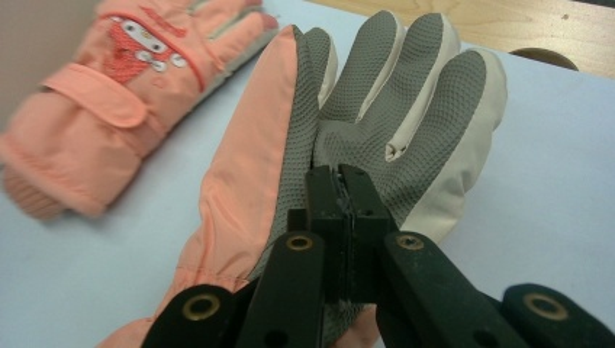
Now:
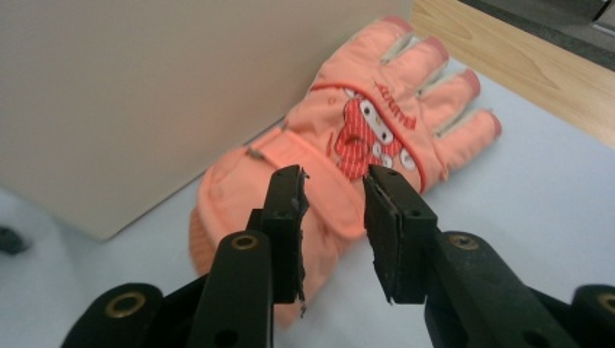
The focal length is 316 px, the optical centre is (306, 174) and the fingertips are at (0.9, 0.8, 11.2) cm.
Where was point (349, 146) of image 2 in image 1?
[119, 59]
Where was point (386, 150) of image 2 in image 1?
[158, 57]
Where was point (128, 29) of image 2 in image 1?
out of view
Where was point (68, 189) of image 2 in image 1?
out of view
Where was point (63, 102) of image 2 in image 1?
out of view
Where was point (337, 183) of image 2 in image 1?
[108, 88]
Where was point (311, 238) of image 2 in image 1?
[89, 134]
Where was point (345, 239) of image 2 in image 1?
[126, 129]
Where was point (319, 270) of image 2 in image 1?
[116, 163]
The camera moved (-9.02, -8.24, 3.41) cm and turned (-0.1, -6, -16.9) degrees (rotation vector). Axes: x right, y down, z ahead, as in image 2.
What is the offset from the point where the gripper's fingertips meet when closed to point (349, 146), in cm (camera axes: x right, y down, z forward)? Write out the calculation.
Match in image 1: (119, 59)
Lens distortion: small
Corrected for the turn = (119, 59) rotated by (0.1, 6, 16.9) degrees = (199, 21)
Shift in x = 199 - 349 = -150 px
Pixels from centre = 199 - 306 = -107 px
Depth = (focal length * move right - pixels from centre * move ahead) / shift = (316 * (-9.02) - (-107) * 3.41) / (-150) = (-2850.32 - (-364.87)) / (-150) = -2485.45 / (-150) = 16.6 cm
Right of the camera = (x - centre x) * depth / focal length = (349 - 306) * 16.6 / 316 = 2.3 cm
Down from the camera = (y - centre y) * depth / focal length = (146 - 174) * 16.6 / 316 = -1.5 cm
Offset = (right, down, depth) - fingertips = (2.3, -1.5, 16.6) - (0.9, 0.8, 11.2) = (1.4, -2.3, 5.4) cm
Is that point where the fingertips would close? no
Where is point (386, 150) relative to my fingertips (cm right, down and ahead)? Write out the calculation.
Match in image 1: (158, 57)
Lens distortion: small
Corrected for the turn = (158, 57) rotated by (0.1, 6, 16.9) degrees = (234, 29)
Shift in x = 234 - 386 = -152 px
Pixels from centre = 234 - 306 = -72 px
Depth = (focal length * move right - pixels from centre * move ahead) / shift = (316 * (-9.02) - (-72) * 3.41) / (-152) = (-2850.32 - (-245.52)) / (-152) = -2604.8 / (-152) = 17.1 cm
Right of the camera = (x - centre x) * depth / focal length = (386 - 306) * 17.1 / 316 = 4.3 cm
Down from the camera = (y - centre y) * depth / focal length = (150 - 174) * 17.1 / 316 = -1.3 cm
Offset = (right, down, depth) - fingertips = (4.3, -1.3, 17.1) - (0.9, 0.8, 11.2) = (3.4, -2.1, 5.9) cm
Is that point where the fingertips would close? no
